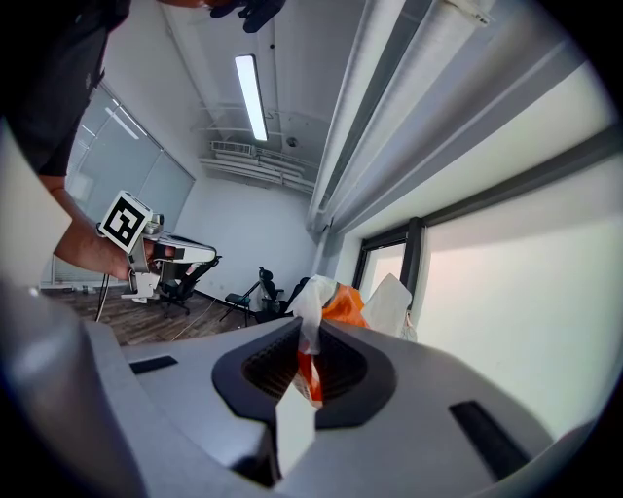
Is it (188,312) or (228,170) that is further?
(228,170)

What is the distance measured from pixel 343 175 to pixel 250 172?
232.5 centimetres

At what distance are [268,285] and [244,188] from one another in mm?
2243

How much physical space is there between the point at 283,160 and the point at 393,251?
2.650m

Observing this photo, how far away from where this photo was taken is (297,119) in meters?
1.799

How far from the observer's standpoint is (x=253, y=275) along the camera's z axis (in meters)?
2.782

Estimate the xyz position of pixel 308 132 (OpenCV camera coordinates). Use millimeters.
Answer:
(-52, -1869, 2031)

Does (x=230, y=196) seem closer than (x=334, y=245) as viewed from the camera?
No

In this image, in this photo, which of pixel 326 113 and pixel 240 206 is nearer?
pixel 326 113

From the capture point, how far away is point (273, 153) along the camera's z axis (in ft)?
8.354

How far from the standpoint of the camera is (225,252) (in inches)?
109.08

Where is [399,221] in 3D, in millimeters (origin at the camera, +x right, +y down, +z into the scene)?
(741, -223, 1119)

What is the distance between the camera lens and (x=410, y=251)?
3.107ft

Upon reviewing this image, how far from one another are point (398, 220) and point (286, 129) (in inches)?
89.23

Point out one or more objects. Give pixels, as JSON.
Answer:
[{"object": "packet", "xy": [335, 303]}]

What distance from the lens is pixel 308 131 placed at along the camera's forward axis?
2015mm

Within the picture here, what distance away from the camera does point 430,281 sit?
31.29 inches

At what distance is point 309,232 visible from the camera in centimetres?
299.6
